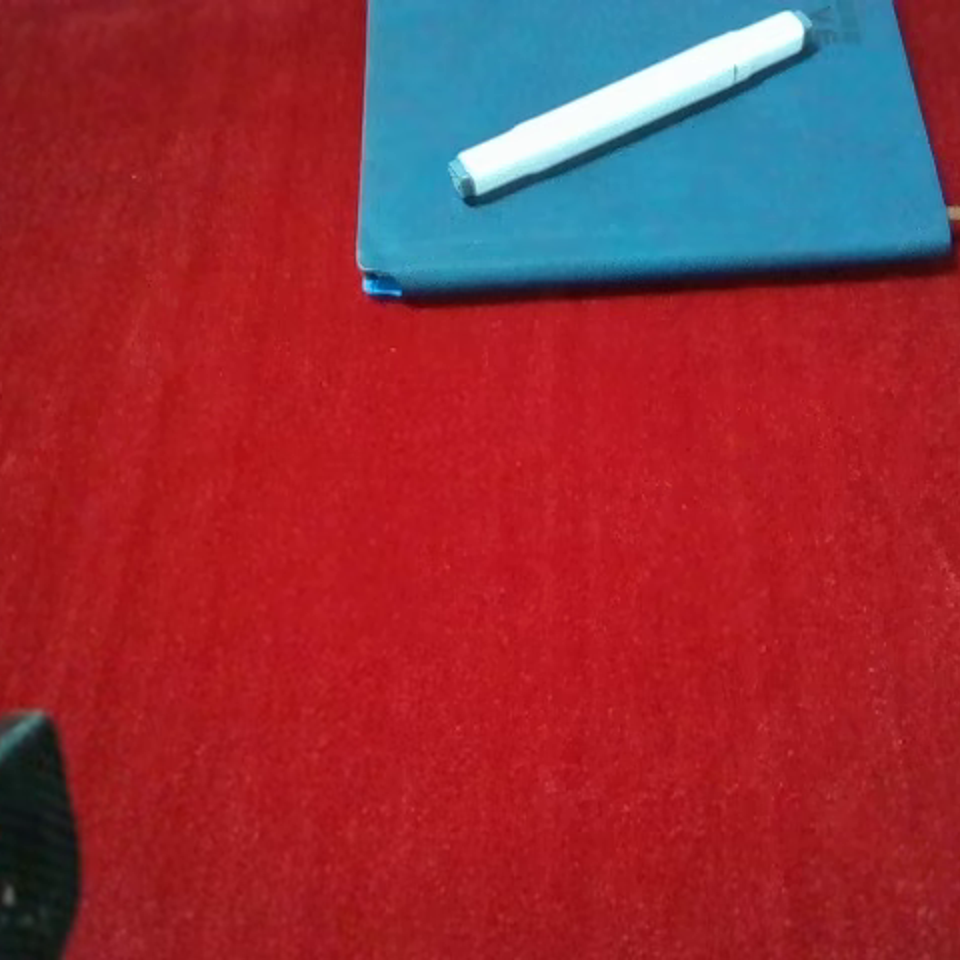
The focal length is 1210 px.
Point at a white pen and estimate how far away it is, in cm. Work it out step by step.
Position in the image: (725, 61)
Edges: (622, 80), (642, 126)
Span in the image = √((642 − 622)² + (126 − 80)²) = 50 px
True span ≈ 1.8 cm
Depth = focal length × true span ÷ span in the image = 1210 × 1.8 ÷ 50 = 43.6 cm
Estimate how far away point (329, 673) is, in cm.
37.2
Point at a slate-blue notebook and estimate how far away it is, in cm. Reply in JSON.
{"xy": [805, 169], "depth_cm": 44.5}
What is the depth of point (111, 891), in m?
0.34
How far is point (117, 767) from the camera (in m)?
0.36
